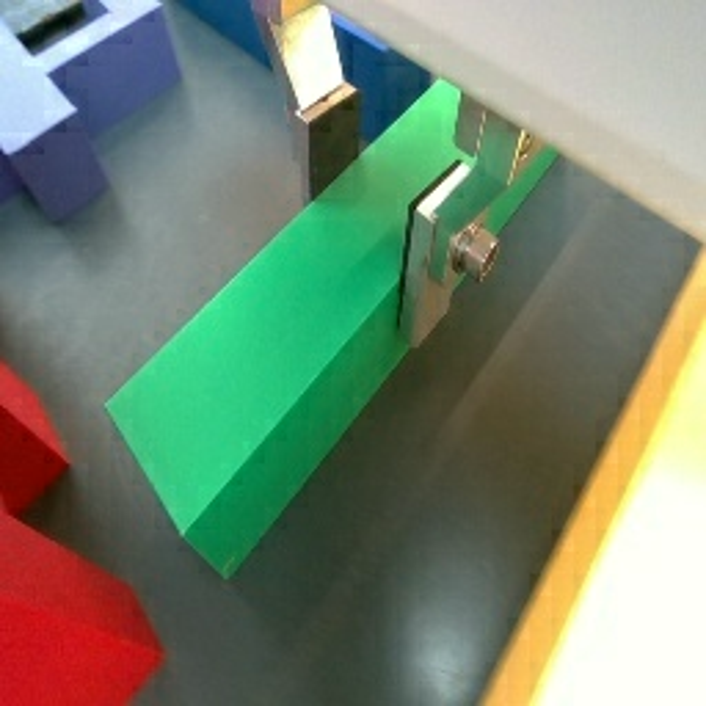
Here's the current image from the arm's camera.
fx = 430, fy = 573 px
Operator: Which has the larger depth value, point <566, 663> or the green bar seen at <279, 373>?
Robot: The green bar seen at <279, 373>, it's more distant.
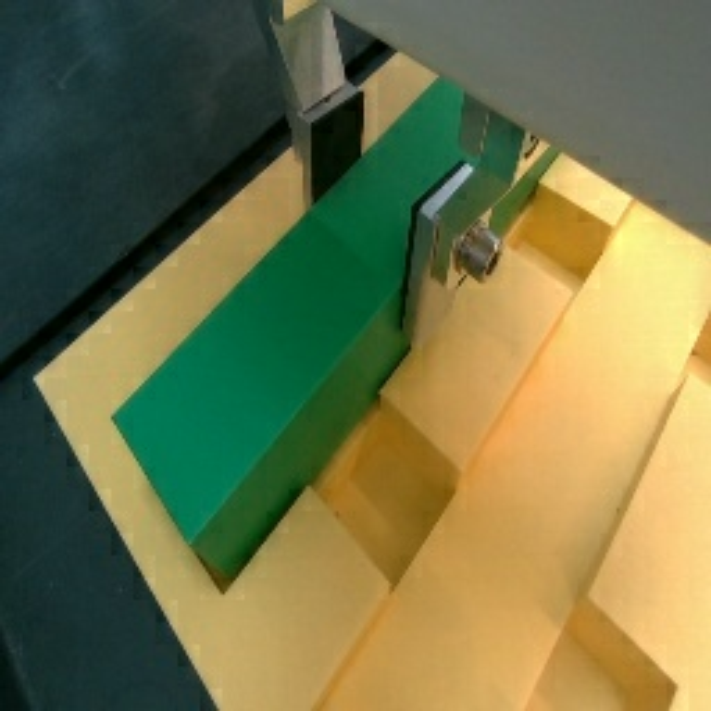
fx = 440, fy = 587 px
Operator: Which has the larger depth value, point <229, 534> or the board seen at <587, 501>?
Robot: The board seen at <587, 501>, it's more distant.
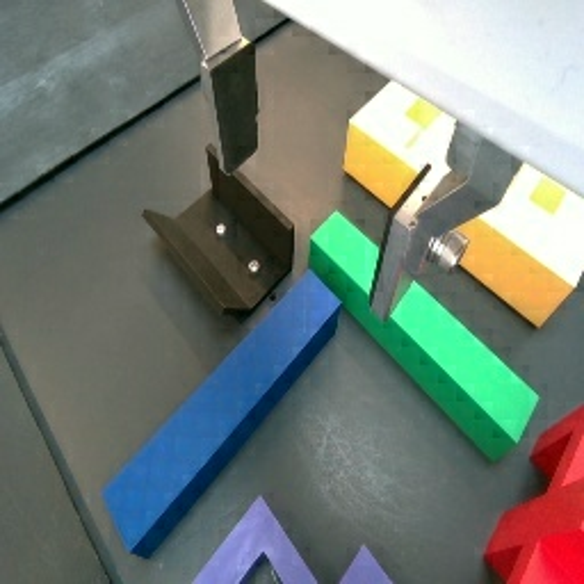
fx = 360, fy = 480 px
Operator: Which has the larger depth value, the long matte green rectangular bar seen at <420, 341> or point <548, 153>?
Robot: The long matte green rectangular bar seen at <420, 341>, it's more distant.
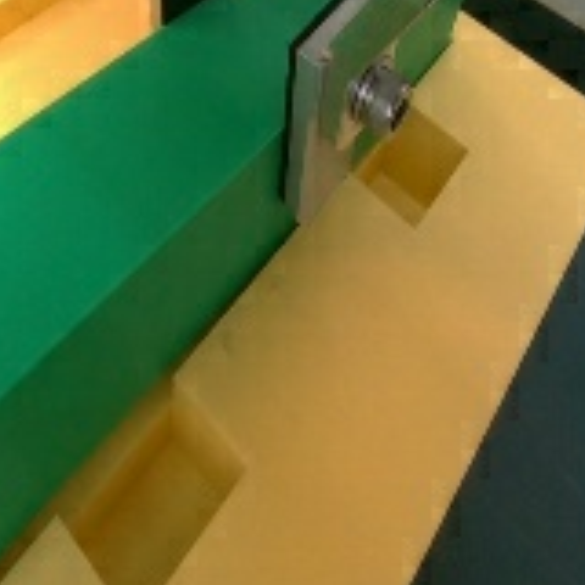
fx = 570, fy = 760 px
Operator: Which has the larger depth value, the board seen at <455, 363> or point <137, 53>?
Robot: The board seen at <455, 363>, it's more distant.
